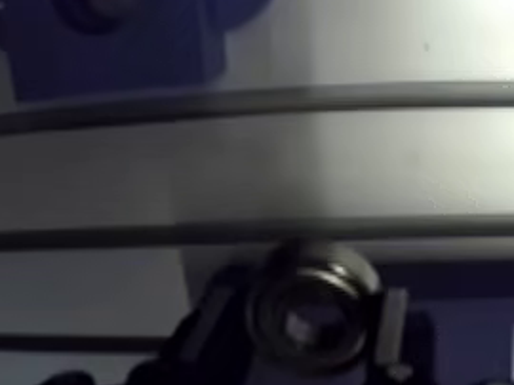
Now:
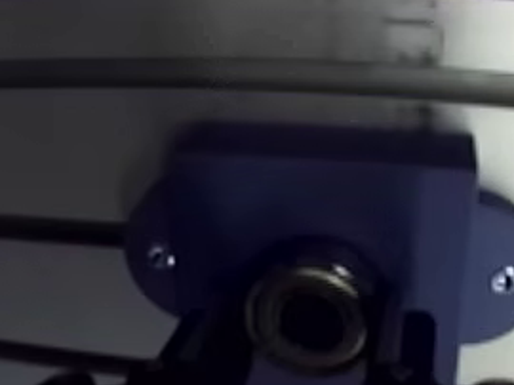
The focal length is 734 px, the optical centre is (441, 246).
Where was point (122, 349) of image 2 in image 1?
out of view
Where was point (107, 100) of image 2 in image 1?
out of view
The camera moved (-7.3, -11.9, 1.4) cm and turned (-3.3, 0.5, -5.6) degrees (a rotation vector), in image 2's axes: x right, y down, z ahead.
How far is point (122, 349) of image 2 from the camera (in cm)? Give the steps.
In image 1: out of view, so can't triangulate
Depth by eye ≈ 22.2 cm
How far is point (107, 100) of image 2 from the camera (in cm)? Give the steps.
In image 1: out of view, so can't triangulate
Depth by eye ≈ 18.4 cm
